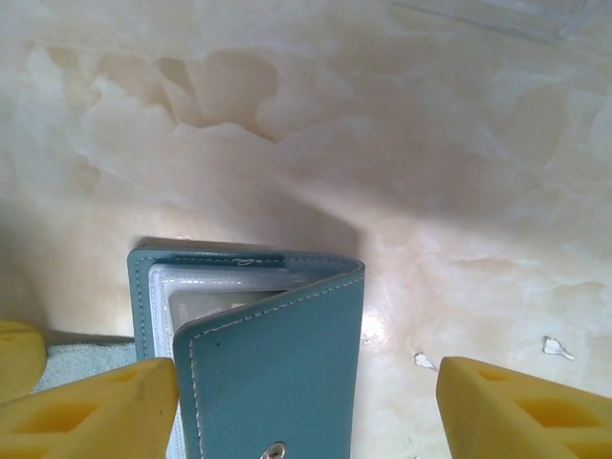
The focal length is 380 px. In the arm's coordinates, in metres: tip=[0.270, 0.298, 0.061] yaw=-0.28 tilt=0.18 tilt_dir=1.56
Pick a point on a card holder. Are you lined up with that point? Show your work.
Card holder: at (266, 358)
Going straight down, the gripper lands at: (310, 340)
Error right in the picture ≈ -0.012 m
Error up in the picture ≈ 0.001 m
Picture right, in the arm's axes = (cos(yaw), sin(yaw)) = (cos(-0.28), sin(-0.28)) = (0.961, -0.276)
Picture up, in the arm's axes = (-sin(yaw), cos(yaw)) = (0.276, 0.961)
Move = error right · picture right + error up · picture up = -0.012 · (0.961, -0.276) + 0.001 · (0.276, 0.961) = (-0.011, 0.004) m
Goal = tip + move = (0.270, 0.298) + (-0.011, 0.004) = (0.259, 0.302) m
Distance to move = √((-0.011)² + 0.004²) = 0.012 m
Lined up (within 0.02 m)? 0.012 < 0.02, so yes
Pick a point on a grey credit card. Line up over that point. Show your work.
Grey credit card: at (189, 306)
Going straight down, the gripper lands at: (310, 340)
Error right in the picture ≈ -0.044 m
Error up in the picture ≈ -0.002 m
Picture right, in the arm's axes = (cos(yaw), sin(yaw)) = (cos(-0.28), sin(-0.28)) = (0.961, -0.276)
Picture up, in the arm's axes = (-sin(yaw), cos(yaw)) = (0.276, 0.961)
Move = error right · picture right + error up · picture up = -0.044 · (0.961, -0.276) + (-0.002) · (0.276, 0.961) = (-0.043, 0.010) m
Goal = tip + move = (0.270, 0.298) + (-0.043, 0.010) = (0.227, 0.308) m
Distance to move = √((-0.043)² + 0.010²) = 0.044 m
Lined up already (within 0.02 m)? 0.044 ≥ 0.02, so no
